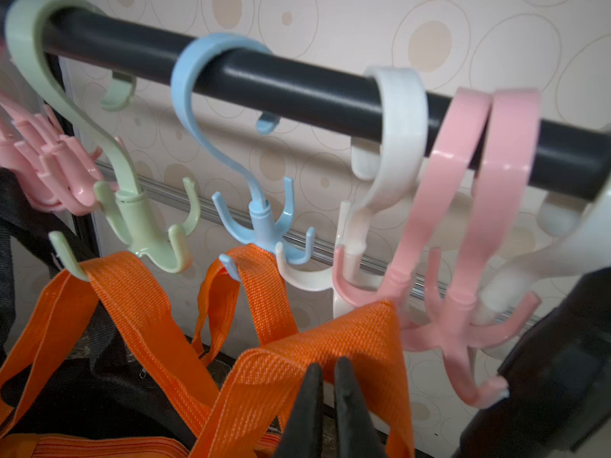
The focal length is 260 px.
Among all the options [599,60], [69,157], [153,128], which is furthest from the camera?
[153,128]

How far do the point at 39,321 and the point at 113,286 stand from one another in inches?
2.72

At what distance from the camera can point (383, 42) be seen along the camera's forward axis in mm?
366

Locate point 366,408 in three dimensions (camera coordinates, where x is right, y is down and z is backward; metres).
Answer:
(0.017, 0.045, -0.068)

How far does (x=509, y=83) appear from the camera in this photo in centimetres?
32.6

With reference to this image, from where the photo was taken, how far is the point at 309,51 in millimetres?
411

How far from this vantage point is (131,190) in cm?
15.8

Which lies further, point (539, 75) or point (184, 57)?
point (539, 75)

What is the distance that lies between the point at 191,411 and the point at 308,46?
17.99 inches

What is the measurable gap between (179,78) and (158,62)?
0.067 ft

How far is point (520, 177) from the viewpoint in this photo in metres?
0.063

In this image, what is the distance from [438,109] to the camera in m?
0.070

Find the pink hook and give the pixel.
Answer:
(419, 226)

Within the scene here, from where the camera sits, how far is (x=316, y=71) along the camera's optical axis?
0.086m

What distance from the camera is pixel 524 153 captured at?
6.2 cm

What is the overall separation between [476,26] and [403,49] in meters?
0.094

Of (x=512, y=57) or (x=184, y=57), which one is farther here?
(x=512, y=57)

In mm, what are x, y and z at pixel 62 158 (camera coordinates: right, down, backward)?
(-146, -40, -169)
